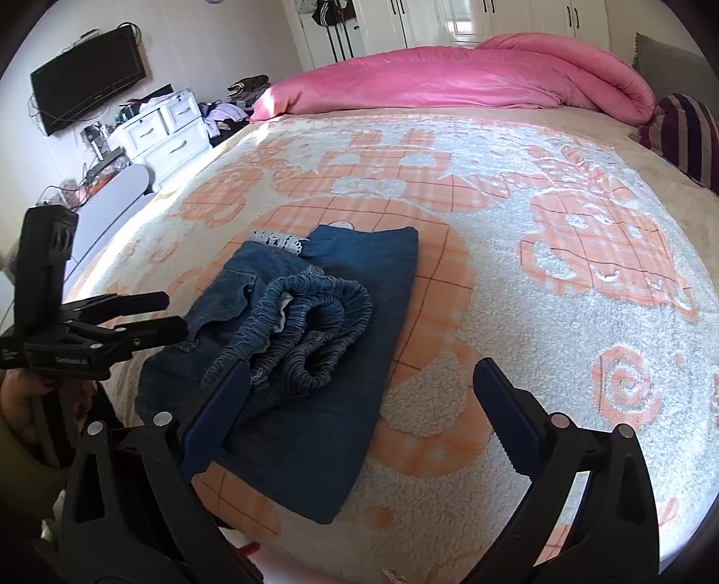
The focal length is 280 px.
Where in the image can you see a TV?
(86, 86)

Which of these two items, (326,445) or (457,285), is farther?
(457,285)

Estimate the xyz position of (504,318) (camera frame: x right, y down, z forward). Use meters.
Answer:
(0.108, 0.024, 0.184)

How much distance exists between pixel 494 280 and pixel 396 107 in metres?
0.687

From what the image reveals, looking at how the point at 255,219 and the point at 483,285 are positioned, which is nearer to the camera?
the point at 483,285

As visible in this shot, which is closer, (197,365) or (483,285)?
(197,365)

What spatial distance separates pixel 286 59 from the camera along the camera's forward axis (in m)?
2.282

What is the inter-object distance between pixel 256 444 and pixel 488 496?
148 mm

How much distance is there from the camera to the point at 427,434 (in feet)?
0.473

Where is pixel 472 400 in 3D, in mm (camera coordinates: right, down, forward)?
(70, 71, 152)

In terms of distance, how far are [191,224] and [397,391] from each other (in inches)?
16.84

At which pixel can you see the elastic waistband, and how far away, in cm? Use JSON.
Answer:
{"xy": [310, 324], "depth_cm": 17.3}

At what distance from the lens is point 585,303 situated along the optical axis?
0.170 m

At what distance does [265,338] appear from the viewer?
151mm

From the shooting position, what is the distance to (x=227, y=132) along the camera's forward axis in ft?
4.695

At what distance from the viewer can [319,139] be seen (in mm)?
544

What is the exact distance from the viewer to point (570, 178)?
0.289 meters

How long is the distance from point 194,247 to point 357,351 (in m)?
0.309

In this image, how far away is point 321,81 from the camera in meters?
0.709
